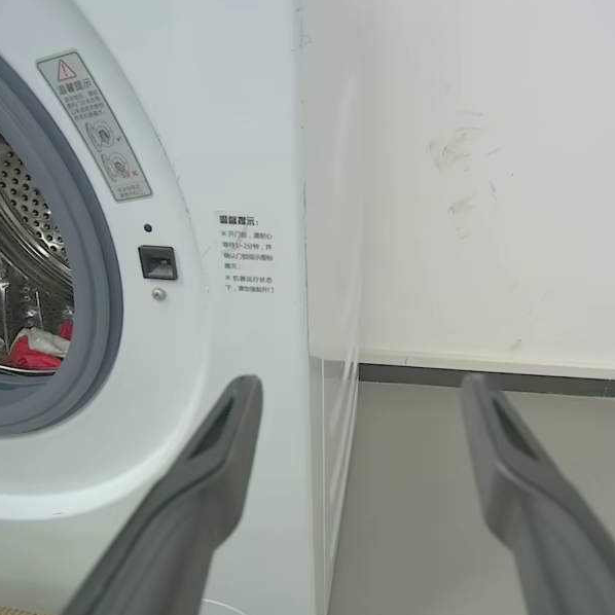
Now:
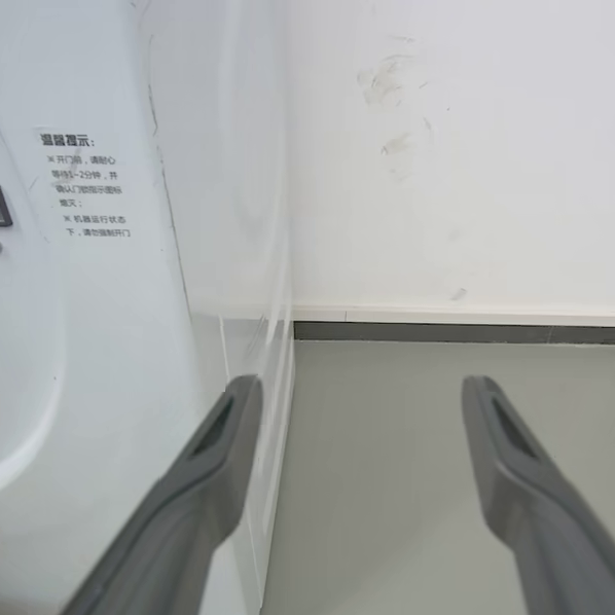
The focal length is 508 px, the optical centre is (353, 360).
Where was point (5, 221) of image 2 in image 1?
[173, 276]
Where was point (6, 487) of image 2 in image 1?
[131, 493]
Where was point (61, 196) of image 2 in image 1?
[226, 261]
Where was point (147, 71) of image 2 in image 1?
[304, 172]
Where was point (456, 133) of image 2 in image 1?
[520, 197]
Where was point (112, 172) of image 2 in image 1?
[268, 244]
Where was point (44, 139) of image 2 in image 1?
[221, 219]
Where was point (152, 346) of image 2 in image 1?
[275, 379]
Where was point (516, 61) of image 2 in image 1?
[579, 134]
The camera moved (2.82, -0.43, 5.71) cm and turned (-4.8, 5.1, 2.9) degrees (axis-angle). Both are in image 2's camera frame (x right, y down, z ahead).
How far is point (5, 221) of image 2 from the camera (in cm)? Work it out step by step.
Match in image 1: (173, 276)
Lens distortion: small
With the camera's turn undone = (173, 276) rotated by (4.8, -5.1, -2.9) degrees = (111, 239)
Parallax in x = 111 - 5 = 106 px
Pixels from centre = 111 - 353 = -242 px
Depth = (focal length · move right - pixels from centre · move ahead) / parallax = (508 · 2.82 - (-242) · 5.71) / 106 = (1432.56 - (-1381.82)) / 106 = 2814.38 / 106 = 26.6 cm
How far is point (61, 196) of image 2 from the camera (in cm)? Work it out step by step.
Match in image 1: (226, 261)
Lens distortion: small
With the camera's turn undone = (226, 261) rotated by (4.8, -5.1, -2.9) degrees = (167, 221)
Parallax in x = 167 - 61 = 106 px
Pixels from centre = 167 - 353 = -186 px
Depth = (focal length · move right - pixels from centre · move ahead) / parallax = (508 · 2.82 - (-186) · 5.71) / 106 = (1432.56 - (-1062.06)) / 106 = 2494.62 / 106 = 23.5 cm
